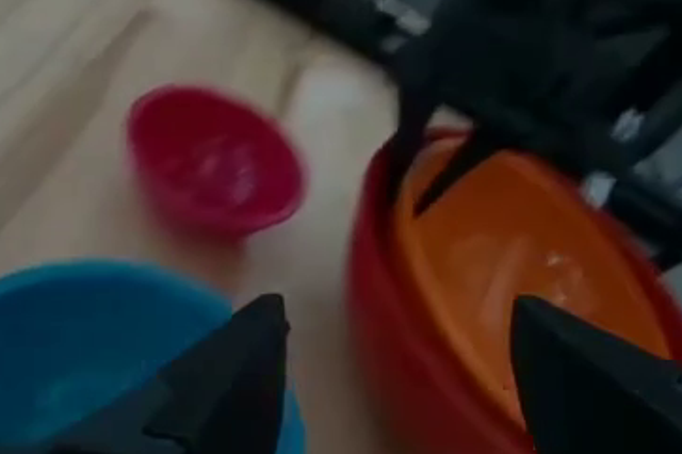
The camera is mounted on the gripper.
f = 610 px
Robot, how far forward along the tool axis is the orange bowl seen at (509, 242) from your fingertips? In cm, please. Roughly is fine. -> Along the tool axis, the orange bowl seen at (509, 242) sits beyond the tool tip by 29 cm.
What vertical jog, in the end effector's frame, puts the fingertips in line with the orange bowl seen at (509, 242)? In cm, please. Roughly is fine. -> The up/down offset of the orange bowl seen at (509, 242) from the tool axis, in the tool frame, is 10 cm down.
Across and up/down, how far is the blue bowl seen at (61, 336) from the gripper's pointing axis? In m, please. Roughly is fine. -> To center the blue bowl seen at (61, 336) on the tool axis, the gripper moves 0.14 m to the left and 0.09 m down.
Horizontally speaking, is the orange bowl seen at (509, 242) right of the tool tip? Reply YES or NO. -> YES.
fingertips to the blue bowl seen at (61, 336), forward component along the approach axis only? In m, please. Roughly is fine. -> For the fingertips to be even with the blue bowl seen at (61, 336), the arm must advance 0.14 m.
